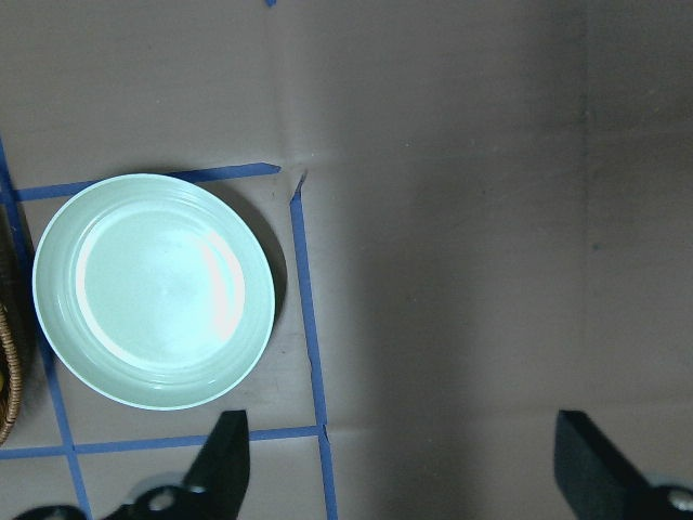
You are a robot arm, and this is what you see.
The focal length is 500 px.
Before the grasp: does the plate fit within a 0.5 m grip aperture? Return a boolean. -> True
